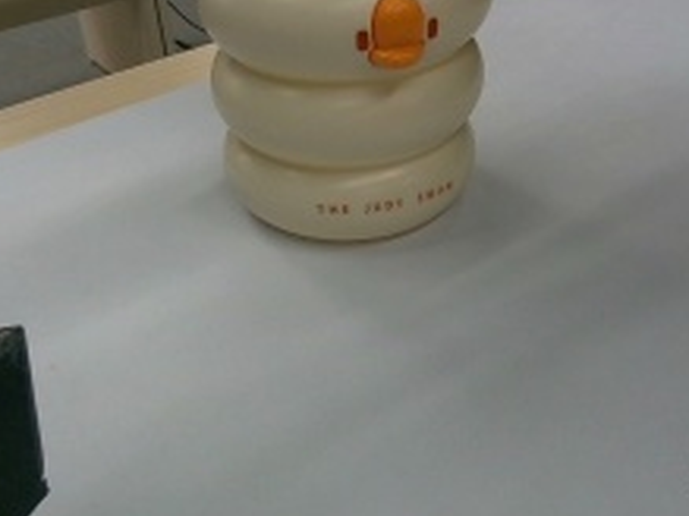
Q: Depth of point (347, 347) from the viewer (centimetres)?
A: 23.1cm.
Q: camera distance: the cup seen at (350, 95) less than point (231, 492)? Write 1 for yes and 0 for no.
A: 0
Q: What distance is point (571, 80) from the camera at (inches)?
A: 15.3in.
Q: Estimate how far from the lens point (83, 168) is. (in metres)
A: 0.327m.
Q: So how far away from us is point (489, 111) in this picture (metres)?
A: 0.361m.
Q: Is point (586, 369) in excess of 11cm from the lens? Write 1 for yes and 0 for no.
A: 1
